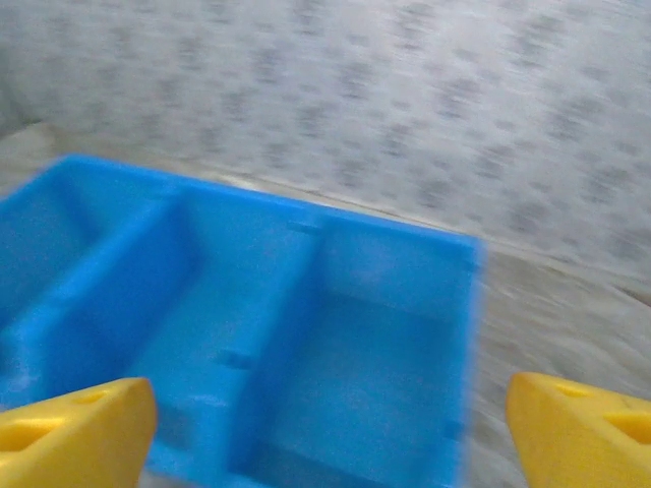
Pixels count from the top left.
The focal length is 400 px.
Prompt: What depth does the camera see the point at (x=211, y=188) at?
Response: 15.8 inches.

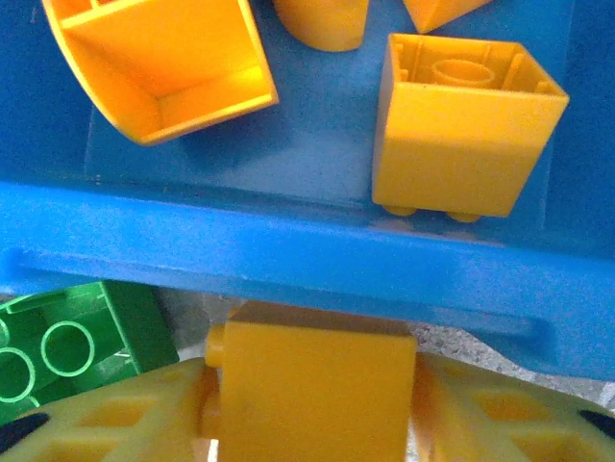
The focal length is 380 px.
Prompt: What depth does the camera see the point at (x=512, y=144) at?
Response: 2.9 inches.

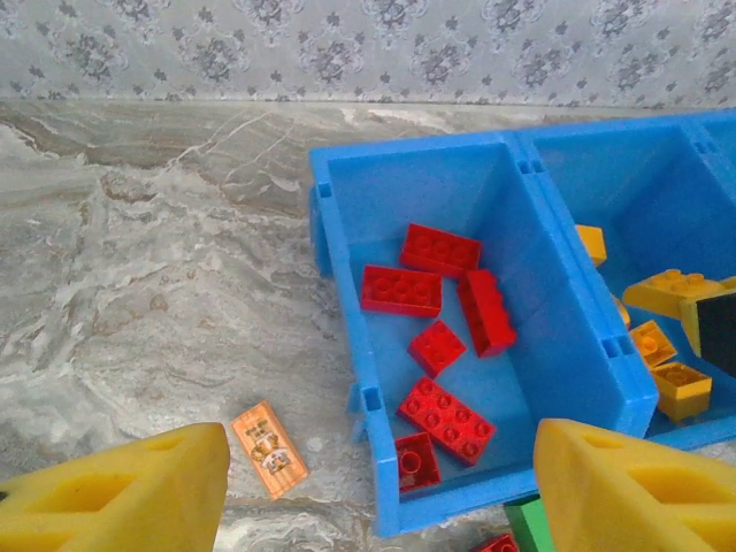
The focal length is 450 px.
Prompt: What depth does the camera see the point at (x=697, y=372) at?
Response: 13.8 inches.

